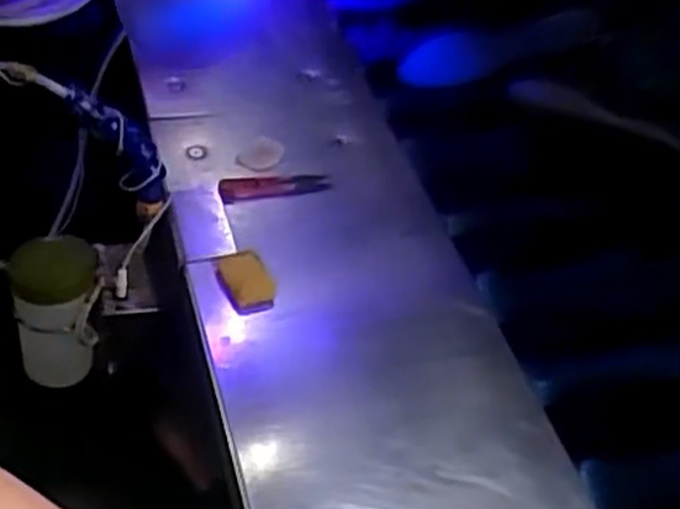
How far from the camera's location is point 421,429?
66.4 centimetres

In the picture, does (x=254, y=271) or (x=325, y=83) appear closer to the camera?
(x=254, y=271)

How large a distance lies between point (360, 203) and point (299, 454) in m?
0.269

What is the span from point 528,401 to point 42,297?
0.398 metres

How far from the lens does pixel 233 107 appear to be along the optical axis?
0.923 meters

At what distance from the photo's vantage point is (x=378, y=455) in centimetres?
64.3

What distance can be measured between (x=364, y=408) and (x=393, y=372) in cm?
4.8

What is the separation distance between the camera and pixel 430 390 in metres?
0.694

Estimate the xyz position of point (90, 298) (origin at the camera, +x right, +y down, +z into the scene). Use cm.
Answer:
(-21.5, 3.9, 75.3)

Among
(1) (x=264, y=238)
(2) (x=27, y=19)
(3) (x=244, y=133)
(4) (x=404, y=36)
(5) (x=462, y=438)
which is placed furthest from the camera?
(4) (x=404, y=36)

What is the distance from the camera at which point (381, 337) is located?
0.748 m

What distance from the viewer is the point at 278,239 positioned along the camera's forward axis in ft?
2.599

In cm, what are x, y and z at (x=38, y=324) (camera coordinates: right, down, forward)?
(-26.1, 6.2, 75.0)

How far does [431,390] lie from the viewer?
0.695 m

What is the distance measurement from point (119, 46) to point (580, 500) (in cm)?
60.3

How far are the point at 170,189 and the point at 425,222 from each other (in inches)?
9.28

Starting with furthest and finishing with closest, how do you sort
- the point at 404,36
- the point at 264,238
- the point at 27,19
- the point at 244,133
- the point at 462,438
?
1. the point at 404,36
2. the point at 27,19
3. the point at 244,133
4. the point at 264,238
5. the point at 462,438

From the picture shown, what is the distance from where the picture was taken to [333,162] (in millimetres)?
854

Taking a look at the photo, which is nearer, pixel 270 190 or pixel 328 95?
pixel 270 190

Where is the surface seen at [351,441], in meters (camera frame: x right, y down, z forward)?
(0.007, 0.134, 0.651)

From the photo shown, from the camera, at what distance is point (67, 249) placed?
76.5 centimetres

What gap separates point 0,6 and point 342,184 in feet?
1.384

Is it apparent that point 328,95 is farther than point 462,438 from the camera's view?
Yes
